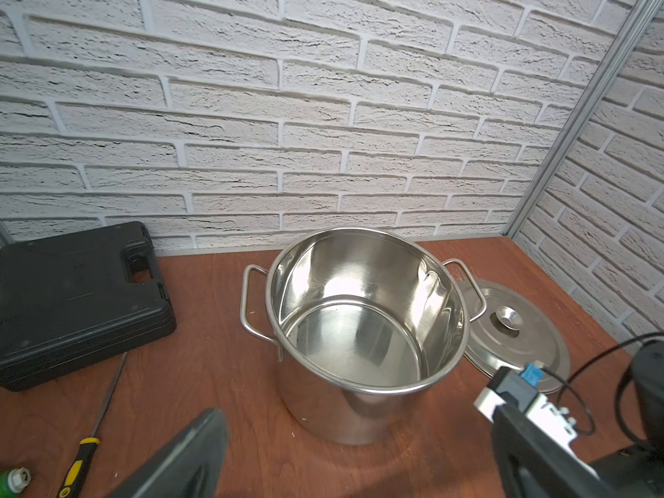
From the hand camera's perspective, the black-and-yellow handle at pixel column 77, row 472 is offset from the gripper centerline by 9.8 inches down.
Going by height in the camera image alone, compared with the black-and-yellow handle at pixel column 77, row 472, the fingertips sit higher.
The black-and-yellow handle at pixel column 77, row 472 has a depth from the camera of 12.0 inches.
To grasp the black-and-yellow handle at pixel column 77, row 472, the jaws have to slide left.
